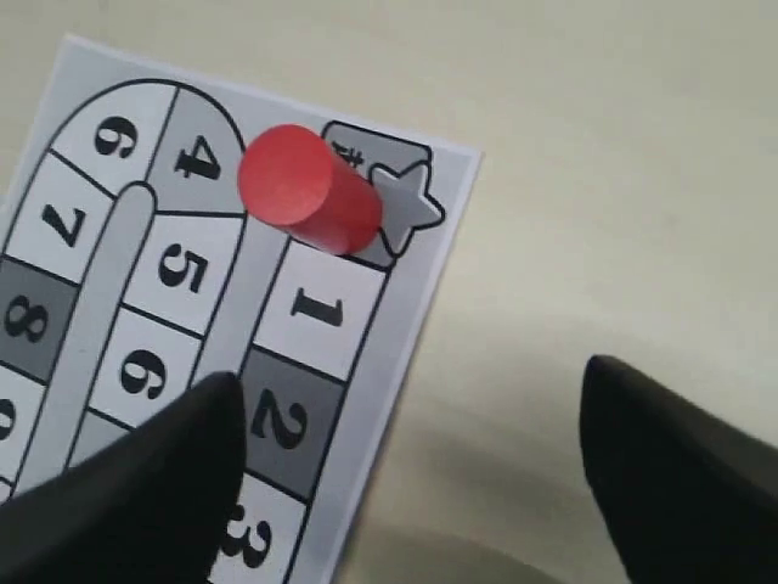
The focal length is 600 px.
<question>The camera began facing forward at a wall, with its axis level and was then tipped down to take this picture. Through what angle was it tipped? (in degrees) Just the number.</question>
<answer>73</answer>
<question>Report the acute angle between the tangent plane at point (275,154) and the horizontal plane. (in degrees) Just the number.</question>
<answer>2</answer>
